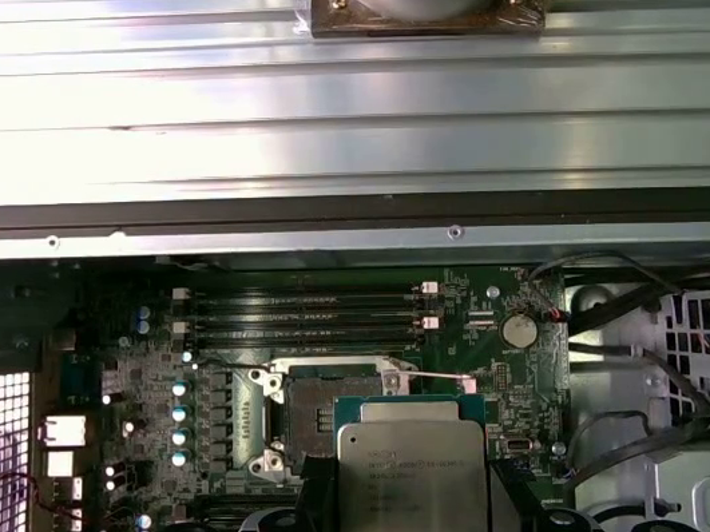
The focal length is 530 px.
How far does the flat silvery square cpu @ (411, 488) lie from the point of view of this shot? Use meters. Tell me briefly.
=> The z-distance from the camera to the flat silvery square cpu @ (411, 488) is 0.147 meters.
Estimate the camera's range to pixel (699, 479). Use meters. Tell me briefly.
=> In this image, the depth of pixel (699, 479) is roughly 0.224 meters.
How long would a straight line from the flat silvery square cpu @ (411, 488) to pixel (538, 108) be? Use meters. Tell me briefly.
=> The distance from the flat silvery square cpu @ (411, 488) to pixel (538, 108) is 0.274 meters.
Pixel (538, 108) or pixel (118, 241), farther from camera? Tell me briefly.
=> From the camera's viewpoint, the farther of pixel (538, 108) and pixel (118, 241) is pixel (538, 108).
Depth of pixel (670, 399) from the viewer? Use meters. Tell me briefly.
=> In camera coordinates, pixel (670, 399) has a depth of 0.308 meters.
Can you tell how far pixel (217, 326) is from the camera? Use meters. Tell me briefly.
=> Pixel (217, 326) appears at a camera distance of 0.328 meters.
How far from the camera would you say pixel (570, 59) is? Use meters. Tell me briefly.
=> The distance from the camera to pixel (570, 59) is 0.341 meters.
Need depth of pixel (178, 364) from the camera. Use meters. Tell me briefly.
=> From the lens, pixel (178, 364) is about 0.328 meters away.
